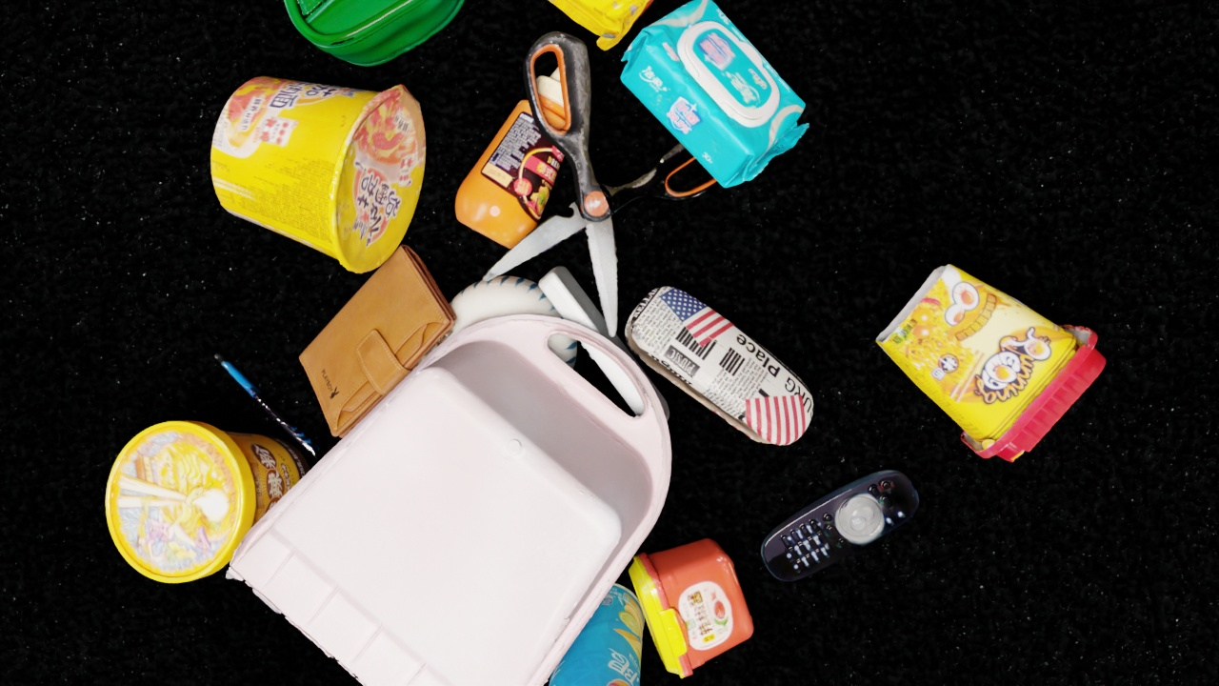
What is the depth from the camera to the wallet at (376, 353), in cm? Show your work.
Edge pixels: (315, 397), (433, 278)
Physical size across the view ≈ 13.2 cm
Apparent size = √((433 - 315)² + (397 - 278)²) = 168 px
Focal length ≈ 870 px
Depth = focal length · physical size / apparent size = 870 · 13.2 / 168 = 68.4 cm
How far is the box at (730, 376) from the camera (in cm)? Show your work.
Edge pixels: (635, 307), (807, 429)
Physical size across the view ≈ 16.4 cm
Apparent size = √((807 - 635)² + (429 - 307)²) = 211 px
Depth = focal length · physical size / apparent size = 870 · 16.4 / 211 = 67.6 cm
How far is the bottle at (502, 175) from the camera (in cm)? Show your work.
Edge pixels: (531, 110), (456, 218)
Physical size across the view ≈ 10.1 cm
Apparent size = √((531 - 456)² + (218 - 110)²) = 131 px
Depth = focal length · physical size / apparent size = 870 · 10.1 / 131 = 67.1 cm
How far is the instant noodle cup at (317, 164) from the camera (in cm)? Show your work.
Edge pixels: (210, 174), (424, 174)
Physical size across the view ≈ 16.0 cm
Apparent size = 424 - 210 = 214 px
Depth = focal length · physical size / apparent size = 870 · 16.0 / 214 = 65.0 cm
